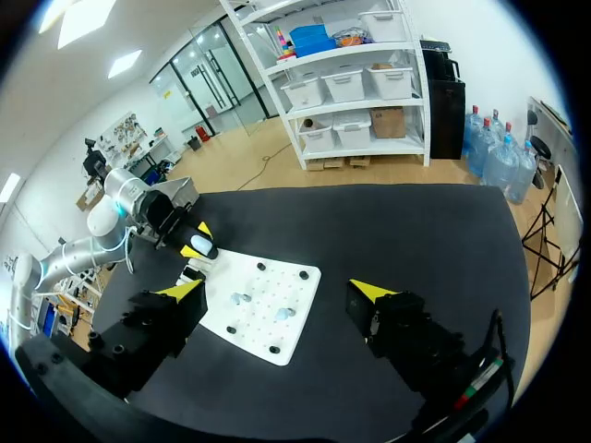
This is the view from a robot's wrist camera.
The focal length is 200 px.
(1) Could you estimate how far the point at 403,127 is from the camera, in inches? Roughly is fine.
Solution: 50 inches
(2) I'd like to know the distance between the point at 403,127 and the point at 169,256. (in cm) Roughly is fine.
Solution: 174 centimeters
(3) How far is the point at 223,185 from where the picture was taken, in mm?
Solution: 2257 millimeters
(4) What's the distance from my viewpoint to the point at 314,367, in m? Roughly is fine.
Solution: 0.19 meters
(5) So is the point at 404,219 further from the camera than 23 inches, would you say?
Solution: no
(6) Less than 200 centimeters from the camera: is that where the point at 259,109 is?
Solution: no
